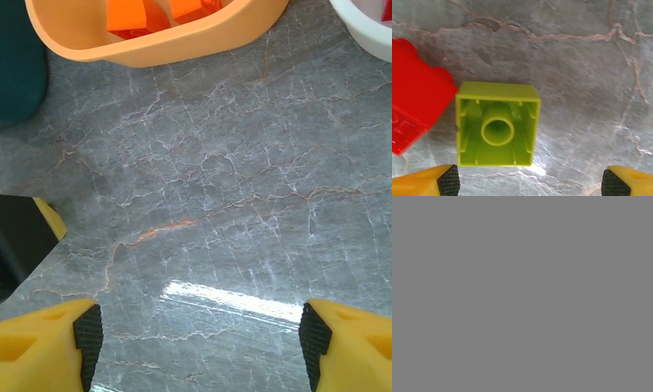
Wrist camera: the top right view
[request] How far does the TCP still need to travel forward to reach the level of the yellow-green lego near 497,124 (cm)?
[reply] Roughly 0.7 centimetres ahead of the tips.
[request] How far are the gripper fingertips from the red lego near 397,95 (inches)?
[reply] Around 2.4 inches, I'd say.
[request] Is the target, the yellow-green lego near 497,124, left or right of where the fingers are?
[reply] Pretty sure it's left.
